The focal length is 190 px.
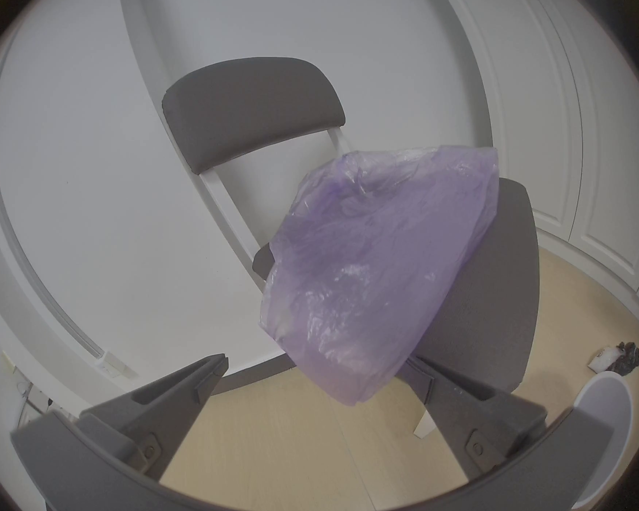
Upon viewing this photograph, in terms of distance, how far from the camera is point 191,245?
0.336 meters

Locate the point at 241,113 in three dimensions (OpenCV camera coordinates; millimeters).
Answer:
(-134, -254, 273)

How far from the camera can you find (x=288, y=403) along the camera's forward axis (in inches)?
18.50

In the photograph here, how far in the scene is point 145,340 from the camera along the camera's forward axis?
379 millimetres

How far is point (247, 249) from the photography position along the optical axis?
0.348m

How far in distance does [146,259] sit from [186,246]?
0.102 m

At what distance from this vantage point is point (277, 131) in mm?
321

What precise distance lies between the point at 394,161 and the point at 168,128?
388 mm

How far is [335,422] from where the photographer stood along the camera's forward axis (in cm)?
39.3

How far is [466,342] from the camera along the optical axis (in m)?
0.097

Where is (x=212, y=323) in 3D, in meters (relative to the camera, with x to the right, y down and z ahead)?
(-0.272, 0.172, 0.419)

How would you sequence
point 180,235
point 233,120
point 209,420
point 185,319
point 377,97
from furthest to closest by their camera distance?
1. point 377,97
2. point 209,420
3. point 185,319
4. point 180,235
5. point 233,120

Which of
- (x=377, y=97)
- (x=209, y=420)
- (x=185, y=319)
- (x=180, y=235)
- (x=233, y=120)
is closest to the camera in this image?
(x=233, y=120)

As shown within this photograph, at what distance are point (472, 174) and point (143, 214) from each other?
0.539m

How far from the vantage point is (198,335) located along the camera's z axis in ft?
1.379

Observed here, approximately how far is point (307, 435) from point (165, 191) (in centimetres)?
66.5

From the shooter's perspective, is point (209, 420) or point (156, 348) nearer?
point (156, 348)

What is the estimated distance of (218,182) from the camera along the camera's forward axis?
296 millimetres

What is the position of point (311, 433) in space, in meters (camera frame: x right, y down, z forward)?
(-0.016, 0.474, 0.381)

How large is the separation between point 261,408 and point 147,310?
444mm

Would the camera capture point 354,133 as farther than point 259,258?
Yes

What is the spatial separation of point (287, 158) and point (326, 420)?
31.36 inches

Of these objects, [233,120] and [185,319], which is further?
[185,319]
